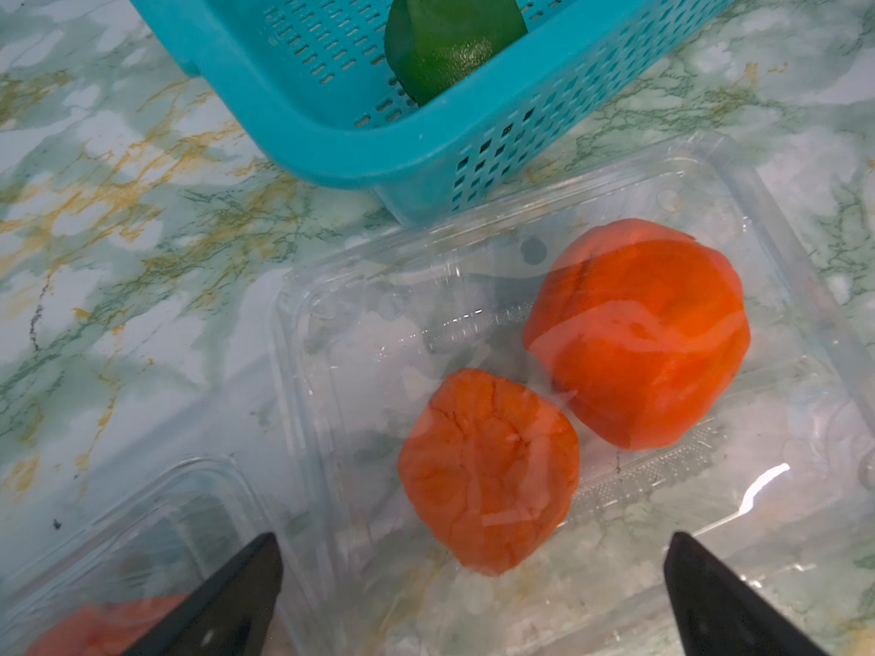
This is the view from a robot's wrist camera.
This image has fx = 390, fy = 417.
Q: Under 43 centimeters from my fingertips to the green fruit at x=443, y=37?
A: Yes.
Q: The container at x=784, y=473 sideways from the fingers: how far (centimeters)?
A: 13.9 to the right
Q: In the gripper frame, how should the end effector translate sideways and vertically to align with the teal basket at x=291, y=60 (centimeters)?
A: 10.4 to the left, then 11.6 up
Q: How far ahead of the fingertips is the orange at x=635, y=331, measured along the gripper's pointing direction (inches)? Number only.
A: 1.9
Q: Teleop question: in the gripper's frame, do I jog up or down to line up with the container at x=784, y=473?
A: down
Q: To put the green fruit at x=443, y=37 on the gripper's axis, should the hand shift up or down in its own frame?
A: up
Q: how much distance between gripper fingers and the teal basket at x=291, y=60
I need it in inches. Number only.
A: 10.5
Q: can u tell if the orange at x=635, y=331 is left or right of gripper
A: right
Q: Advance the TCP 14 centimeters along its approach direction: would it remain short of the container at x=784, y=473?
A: No.
